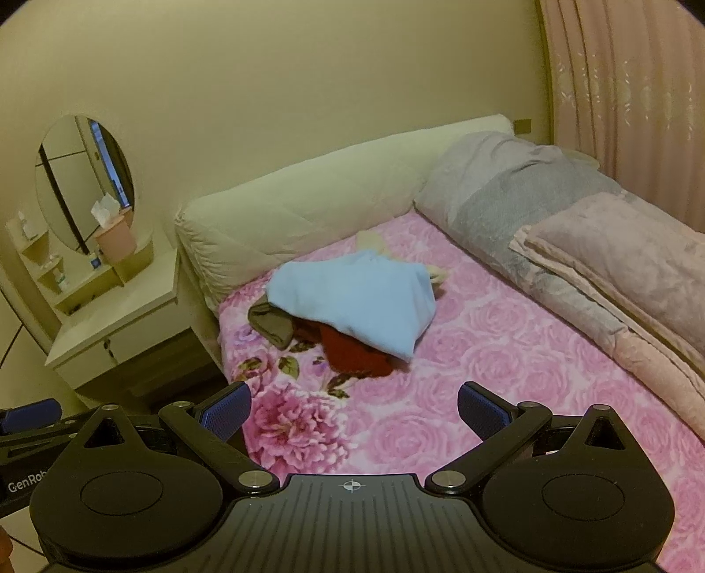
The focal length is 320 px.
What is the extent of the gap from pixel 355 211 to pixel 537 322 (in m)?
0.694

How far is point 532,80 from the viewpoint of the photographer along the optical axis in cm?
126.3

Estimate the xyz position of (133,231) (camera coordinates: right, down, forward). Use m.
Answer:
(-0.798, -0.267, 1.005)

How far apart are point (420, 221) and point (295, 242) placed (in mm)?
447

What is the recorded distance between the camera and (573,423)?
0.242 feet

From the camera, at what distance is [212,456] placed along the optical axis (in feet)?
0.211

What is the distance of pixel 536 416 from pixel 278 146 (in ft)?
3.885

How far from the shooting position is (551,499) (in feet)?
0.146

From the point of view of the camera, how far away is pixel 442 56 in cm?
105.6

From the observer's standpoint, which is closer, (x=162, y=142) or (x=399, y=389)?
(x=399, y=389)

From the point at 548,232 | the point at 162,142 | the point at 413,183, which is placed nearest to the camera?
the point at 548,232

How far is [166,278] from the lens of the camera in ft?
3.164

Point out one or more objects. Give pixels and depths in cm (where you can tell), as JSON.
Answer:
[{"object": "pink floral bed", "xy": [506, 375], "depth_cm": 61.0}, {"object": "light blue garment", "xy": [357, 300], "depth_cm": 72.5}, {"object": "pink curtain", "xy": [630, 110]}]

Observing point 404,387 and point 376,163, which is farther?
point 376,163

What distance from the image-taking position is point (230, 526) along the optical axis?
43 millimetres

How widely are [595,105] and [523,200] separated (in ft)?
3.617

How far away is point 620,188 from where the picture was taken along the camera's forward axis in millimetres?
753

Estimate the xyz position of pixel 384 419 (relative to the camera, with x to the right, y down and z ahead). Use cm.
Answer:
(6.4, 21.8, 59.5)
